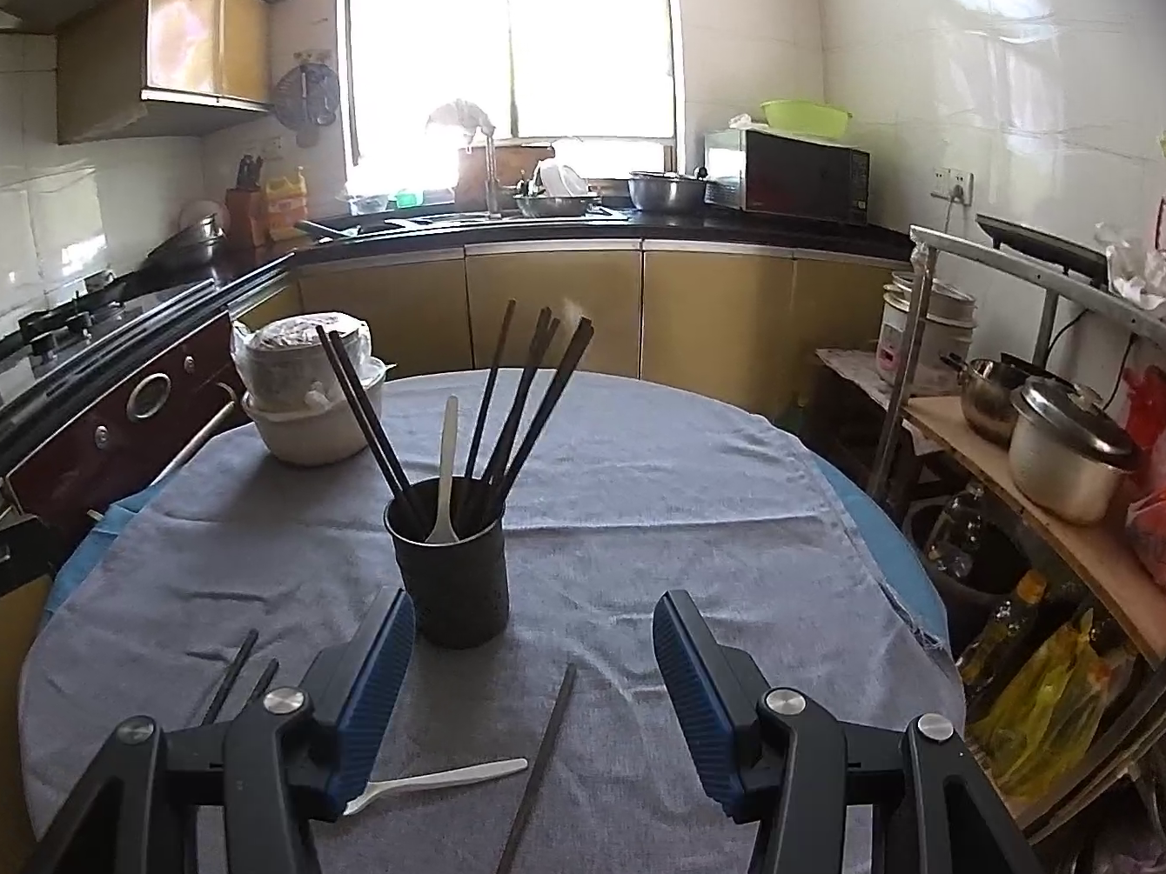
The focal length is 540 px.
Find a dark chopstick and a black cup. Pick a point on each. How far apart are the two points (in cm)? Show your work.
Dark chopstick: at (565, 689), depth ≈ 33.6 cm
Black cup: at (459, 583), depth ≈ 33.9 cm
Difference across the image ≈ 10.2 cm
Depth difference = 33.9 − 33.6 = 0.3 cm
Total distance = √(difference across the image² + depth difference²) = √(10.2² + 0.3²) = 10.2 cm
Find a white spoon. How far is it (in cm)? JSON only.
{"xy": [444, 485], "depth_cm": 37.0}
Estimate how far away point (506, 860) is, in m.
0.233
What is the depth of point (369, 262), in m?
1.189
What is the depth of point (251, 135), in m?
1.426
